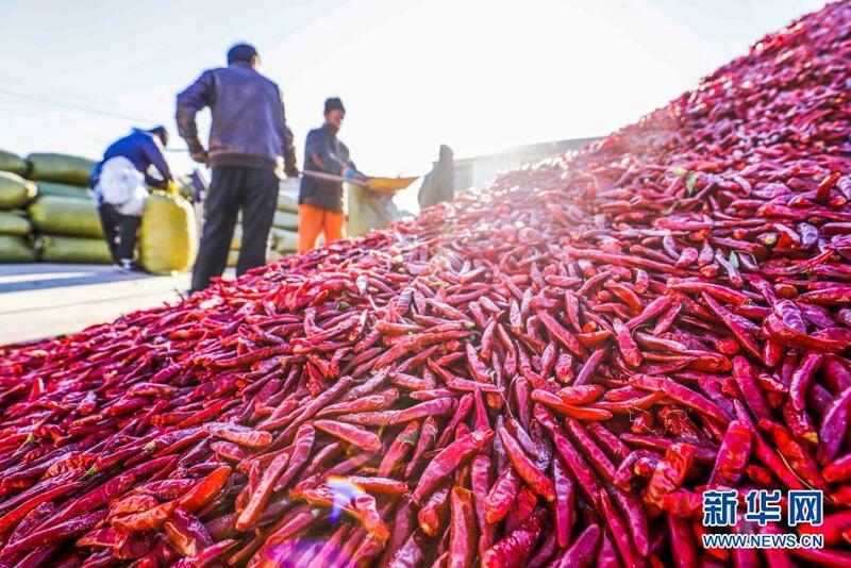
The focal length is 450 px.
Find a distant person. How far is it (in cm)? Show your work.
Position in the image: (236, 159)
Endpoints: (236, 273), (240, 44)
Size in pixels = sqrt((240 - 236)**2 + (273 - 44)**2) = 229 px
Real size ~ 146.3 cm
Depth = focal length * real size / size in pixels = 450 * 146.3 / 229 = 287.5 cm
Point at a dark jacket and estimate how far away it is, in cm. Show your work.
Position in the image: (238, 119)
Endpoints: (192, 84), (296, 166)
Size in pixels = sqrt((296 - 192)**2 + (166 - 84)**2) = 132 px
Real size ~ 83.2 cm
Depth = focal length * real size / size in pixels = 450 * 83.2 / 132 = 283.6 cm
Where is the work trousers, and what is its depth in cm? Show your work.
Position in the image: (224, 217)
Endpoints: (201, 289), (256, 168)
Size in pixels = sqrt((256 - 201)**2 + (289 - 168)**2) = 133 px
Real size ~ 86.1 cm
Depth = focal length * real size / size in pixels = 450 * 86.1 / 133 = 291.3 cm
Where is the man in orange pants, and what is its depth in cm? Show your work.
Position in the image: (323, 190)
Endpoints: (312, 248), (334, 98)
Size in pixels = sqrt((334 - 312)**2 + (248 - 98)**2) = 152 px
Real size ~ 131.0 cm
Depth = focal length * real size / size in pixels = 450 * 131.0 / 152 = 387.8 cm
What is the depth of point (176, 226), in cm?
474.7
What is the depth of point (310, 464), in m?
1.23
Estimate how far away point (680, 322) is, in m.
1.41
